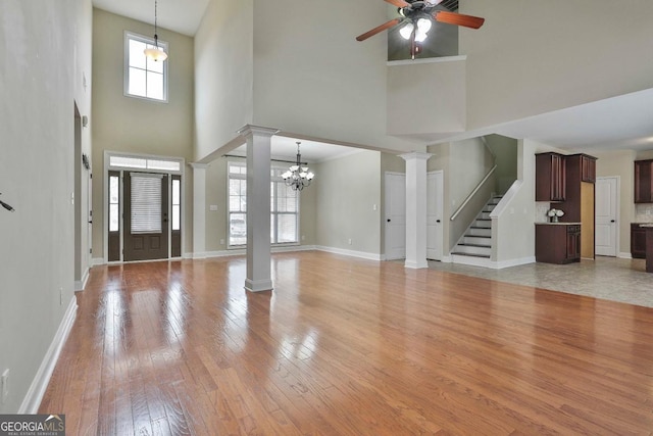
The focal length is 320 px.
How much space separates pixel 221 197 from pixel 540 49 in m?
7.34

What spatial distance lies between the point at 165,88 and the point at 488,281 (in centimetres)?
813

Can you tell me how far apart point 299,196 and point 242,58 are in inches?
210

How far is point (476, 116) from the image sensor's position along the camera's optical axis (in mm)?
5594

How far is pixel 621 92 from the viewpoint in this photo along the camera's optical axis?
13.5 feet

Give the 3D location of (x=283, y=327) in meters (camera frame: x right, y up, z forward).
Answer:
(-0.43, -1.08, 3.22)

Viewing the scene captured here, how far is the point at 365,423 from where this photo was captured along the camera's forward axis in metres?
1.73

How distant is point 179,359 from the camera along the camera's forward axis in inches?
98.3

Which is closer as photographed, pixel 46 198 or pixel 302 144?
pixel 46 198

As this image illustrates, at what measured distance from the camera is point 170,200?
7.86 metres

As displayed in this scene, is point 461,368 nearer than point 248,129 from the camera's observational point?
Yes

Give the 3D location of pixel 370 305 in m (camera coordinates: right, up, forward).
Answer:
(0.54, -1.07, 3.97)

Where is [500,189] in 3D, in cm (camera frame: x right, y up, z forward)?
(480, 79, 896)

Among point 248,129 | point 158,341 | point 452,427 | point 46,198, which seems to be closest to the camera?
point 452,427

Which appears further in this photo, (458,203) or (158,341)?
(458,203)

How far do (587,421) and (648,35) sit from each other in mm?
4627

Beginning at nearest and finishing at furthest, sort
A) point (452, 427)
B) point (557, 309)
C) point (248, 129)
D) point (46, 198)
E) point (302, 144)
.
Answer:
point (452, 427) < point (46, 198) < point (557, 309) < point (248, 129) < point (302, 144)

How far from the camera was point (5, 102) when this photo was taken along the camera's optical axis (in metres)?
1.49

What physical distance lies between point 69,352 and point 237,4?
515cm

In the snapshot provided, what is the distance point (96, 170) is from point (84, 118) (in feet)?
8.06

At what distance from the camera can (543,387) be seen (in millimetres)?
2086

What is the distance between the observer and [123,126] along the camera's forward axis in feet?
23.9

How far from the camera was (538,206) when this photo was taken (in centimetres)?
751
